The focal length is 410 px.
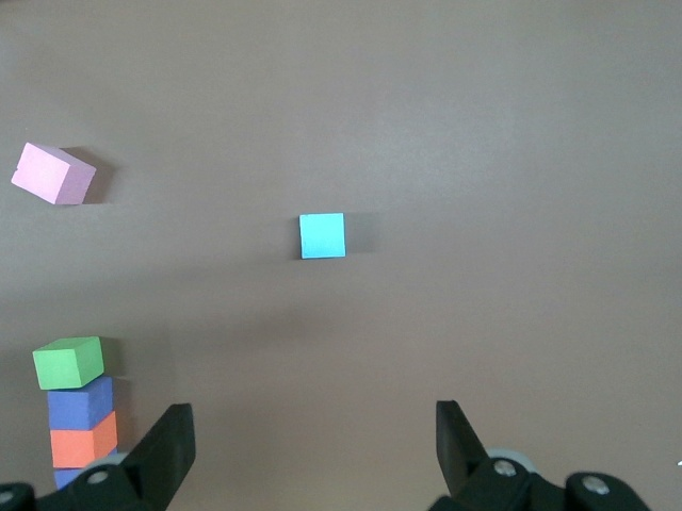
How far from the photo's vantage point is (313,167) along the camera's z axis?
23.72 inches

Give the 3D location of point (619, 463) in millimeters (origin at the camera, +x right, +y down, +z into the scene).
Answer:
(444, 332, 657)

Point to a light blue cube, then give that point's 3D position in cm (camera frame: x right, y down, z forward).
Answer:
(322, 235), at (-2.8, -2.9, 55.4)

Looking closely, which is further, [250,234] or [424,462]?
[424,462]

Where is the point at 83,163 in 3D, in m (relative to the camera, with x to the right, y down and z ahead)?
(-0.376, -0.136, 0.592)

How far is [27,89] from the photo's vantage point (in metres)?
0.59

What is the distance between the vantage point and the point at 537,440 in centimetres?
65.3

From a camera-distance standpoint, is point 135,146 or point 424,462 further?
point 424,462

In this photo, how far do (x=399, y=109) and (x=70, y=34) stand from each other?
1.576ft

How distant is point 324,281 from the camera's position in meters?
0.62

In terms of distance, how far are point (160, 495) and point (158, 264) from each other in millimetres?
550

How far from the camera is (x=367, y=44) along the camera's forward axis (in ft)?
1.90

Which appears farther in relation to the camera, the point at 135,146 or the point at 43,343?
the point at 43,343

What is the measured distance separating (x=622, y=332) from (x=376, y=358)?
14.99 inches

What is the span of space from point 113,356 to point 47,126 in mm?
359

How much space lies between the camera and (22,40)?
58.5 centimetres

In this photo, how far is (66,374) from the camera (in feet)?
1.91

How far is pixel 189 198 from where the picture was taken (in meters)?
0.61
